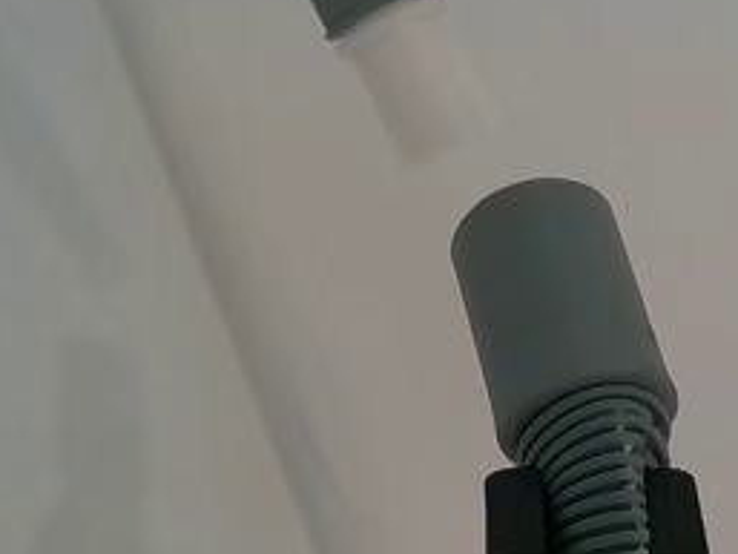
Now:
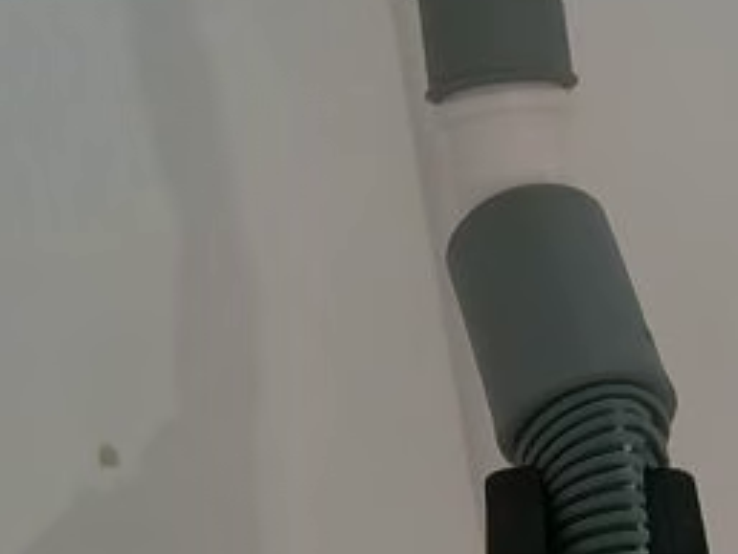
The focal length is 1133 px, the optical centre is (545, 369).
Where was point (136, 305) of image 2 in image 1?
out of view
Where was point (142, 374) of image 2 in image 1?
out of view
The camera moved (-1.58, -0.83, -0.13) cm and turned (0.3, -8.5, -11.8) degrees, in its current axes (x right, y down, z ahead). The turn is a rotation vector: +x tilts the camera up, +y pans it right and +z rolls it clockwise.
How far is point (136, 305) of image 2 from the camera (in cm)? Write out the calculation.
Same point in image 1: out of view, so can't triangulate
Depth ≈ 25.8 cm
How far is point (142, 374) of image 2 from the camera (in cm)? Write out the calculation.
Same point in image 1: out of view, so can't triangulate
Depth ≈ 25.5 cm
